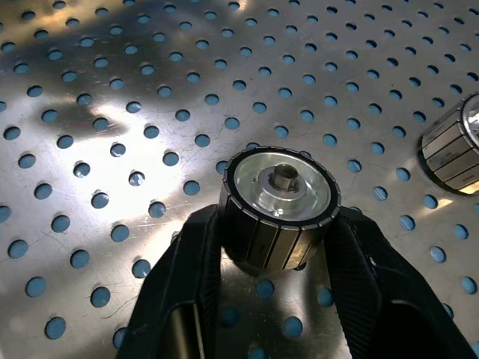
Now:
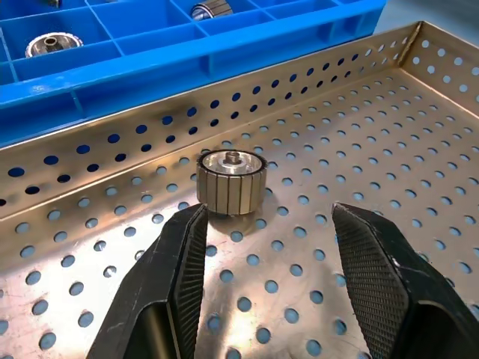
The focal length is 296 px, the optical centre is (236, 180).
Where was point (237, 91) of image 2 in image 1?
out of view
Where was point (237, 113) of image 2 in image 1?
out of view
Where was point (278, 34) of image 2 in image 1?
out of view
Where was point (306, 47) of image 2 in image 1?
out of view
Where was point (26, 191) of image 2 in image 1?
out of view
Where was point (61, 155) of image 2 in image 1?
out of view
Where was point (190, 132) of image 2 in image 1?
out of view
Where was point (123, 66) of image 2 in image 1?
out of view
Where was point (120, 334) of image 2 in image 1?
on the gripper
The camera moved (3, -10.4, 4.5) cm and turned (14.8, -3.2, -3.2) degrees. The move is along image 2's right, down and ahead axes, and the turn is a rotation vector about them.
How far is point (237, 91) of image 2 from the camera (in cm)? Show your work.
In image 1: out of view, so can't triangulate
Estimated depth ≈ 17.8 cm
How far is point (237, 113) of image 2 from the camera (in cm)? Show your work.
In image 1: out of view, so can't triangulate
Estimated depth ≈ 19.3 cm
